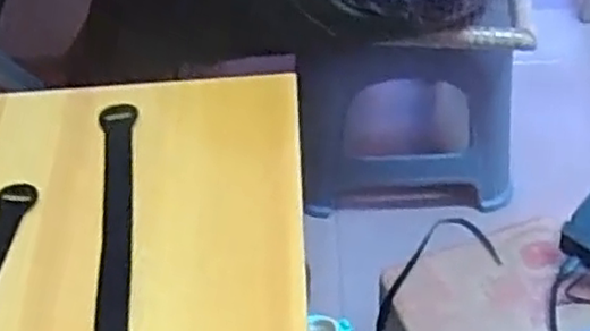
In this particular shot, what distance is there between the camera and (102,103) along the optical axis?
1.880ft

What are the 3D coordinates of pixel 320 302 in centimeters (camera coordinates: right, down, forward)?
(3.4, 17.9, 104.2)

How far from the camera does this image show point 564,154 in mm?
1451

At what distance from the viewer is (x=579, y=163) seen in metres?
1.47

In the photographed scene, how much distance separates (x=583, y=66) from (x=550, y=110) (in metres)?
0.09

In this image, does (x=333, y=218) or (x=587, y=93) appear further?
(x=587, y=93)

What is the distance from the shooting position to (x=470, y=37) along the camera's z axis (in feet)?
2.91

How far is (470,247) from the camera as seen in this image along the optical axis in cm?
79.1

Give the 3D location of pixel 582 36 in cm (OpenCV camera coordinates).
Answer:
(48.1, -21.5, 134.1)

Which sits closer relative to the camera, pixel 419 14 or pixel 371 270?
pixel 419 14

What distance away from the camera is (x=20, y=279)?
0.48m

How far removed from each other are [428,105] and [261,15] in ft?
1.31

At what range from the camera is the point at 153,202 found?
51.9 centimetres

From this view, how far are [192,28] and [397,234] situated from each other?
16.39 inches

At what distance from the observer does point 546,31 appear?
1346mm

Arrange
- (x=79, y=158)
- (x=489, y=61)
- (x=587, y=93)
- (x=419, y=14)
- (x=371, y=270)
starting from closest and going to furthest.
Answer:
(x=79, y=158) → (x=419, y=14) → (x=489, y=61) → (x=371, y=270) → (x=587, y=93)

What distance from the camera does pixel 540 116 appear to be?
1.36 m

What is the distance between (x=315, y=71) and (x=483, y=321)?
0.36 meters

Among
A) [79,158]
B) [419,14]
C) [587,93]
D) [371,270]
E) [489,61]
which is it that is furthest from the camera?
[587,93]

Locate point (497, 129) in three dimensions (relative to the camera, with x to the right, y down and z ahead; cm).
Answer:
(26.0, -4.6, 102.8)

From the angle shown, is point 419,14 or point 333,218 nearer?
point 419,14

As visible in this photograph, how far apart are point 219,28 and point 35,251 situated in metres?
0.46

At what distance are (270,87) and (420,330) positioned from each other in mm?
283
